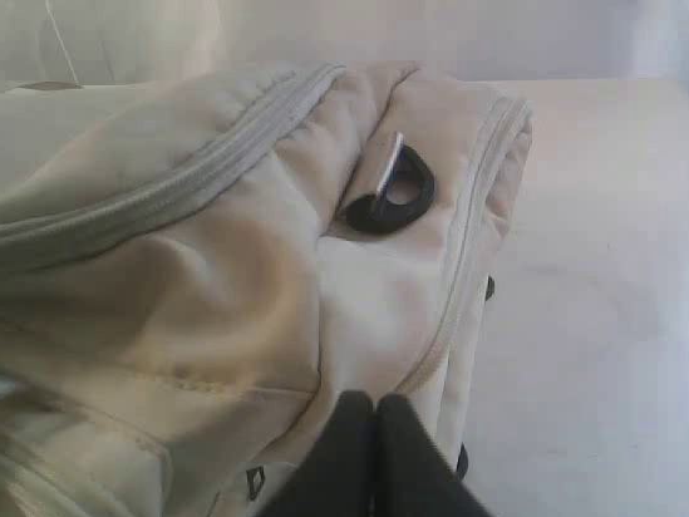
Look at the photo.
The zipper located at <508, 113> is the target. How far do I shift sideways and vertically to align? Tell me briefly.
Translate 60 mm right and 43 mm up.

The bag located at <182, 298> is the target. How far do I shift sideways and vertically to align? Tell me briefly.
Translate 47 mm left and 12 mm up.

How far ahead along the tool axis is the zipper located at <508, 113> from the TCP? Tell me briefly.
Approximately 174 mm.

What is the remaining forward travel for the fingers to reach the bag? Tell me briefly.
Roughly 43 mm.

